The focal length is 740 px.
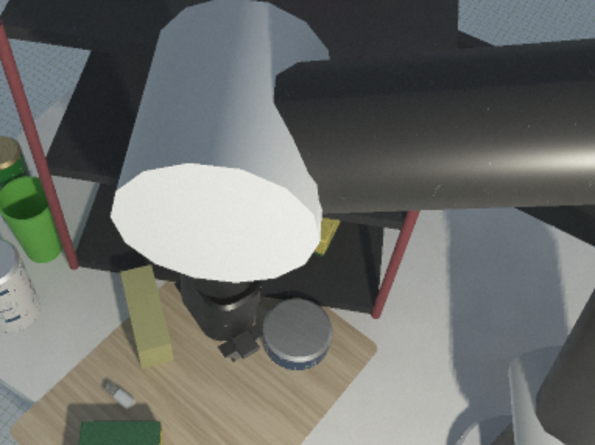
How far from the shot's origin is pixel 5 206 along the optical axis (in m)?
0.900

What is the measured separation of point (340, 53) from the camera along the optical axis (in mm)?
640

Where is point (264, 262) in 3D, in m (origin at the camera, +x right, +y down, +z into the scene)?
(-0.018, 0.021, 0.396)

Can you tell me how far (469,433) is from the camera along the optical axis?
85.2 centimetres

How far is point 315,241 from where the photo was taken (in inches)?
14.79

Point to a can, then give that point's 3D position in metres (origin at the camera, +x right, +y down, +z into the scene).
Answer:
(0, 285), at (-0.329, 0.070, 0.816)

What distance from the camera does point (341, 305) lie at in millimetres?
957

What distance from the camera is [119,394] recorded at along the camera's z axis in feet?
2.831

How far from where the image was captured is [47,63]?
205.8 centimetres

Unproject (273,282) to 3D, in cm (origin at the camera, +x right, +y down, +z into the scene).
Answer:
(-3.1, 7.7, 96.2)

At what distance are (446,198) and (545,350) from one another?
39.1 cm

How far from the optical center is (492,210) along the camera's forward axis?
42.27 inches

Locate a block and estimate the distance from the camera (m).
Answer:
(147, 316), 0.883 m

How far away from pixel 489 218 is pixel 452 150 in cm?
74.7

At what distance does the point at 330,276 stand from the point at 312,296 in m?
0.040
